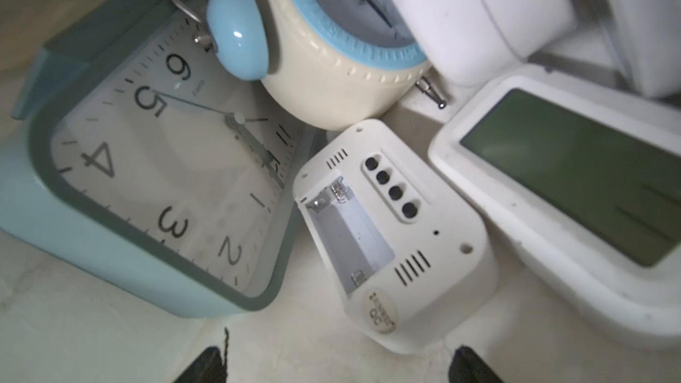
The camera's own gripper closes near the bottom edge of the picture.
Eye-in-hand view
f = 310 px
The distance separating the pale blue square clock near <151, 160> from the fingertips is 8.9 cm.
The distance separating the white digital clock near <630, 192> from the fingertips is 9.0 cm.
